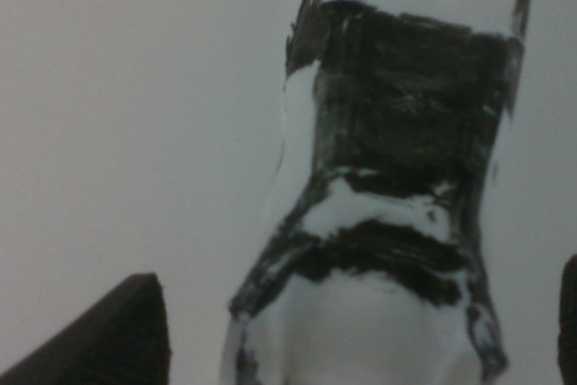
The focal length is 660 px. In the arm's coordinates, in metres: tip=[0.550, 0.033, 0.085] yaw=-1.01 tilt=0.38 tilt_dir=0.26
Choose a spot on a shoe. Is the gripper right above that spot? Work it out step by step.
Shoe: pixel (394, 158)
Where the gripper would land: (371, 314)
Gap right in the picture ~ 0.006 m
Gap up in the picture ~ 0.028 m
Picture right, in the arm's axes = (cos(yaw), sin(yaw)) = (cos(-1.01), sin(-1.01)) = (0.532, -0.847)
Picture up, in the arm's axes = (-sin(yaw), cos(yaw)) = (0.847, 0.532)
Move = gap right * picture right + gap up * picture up = 0.006 * (0.532, -0.847) + 0.028 * (0.847, 0.532) = (0.027, 0.010) m
Target = tip + move = (0.550, 0.033) + (0.027, 0.010) = (0.577, 0.043) m
Distance to move = sqrt(0.027**2 + 0.010**2) = 0.029 m
Lined up (within 0.02 m)? 0.029 >= 0.02, so no
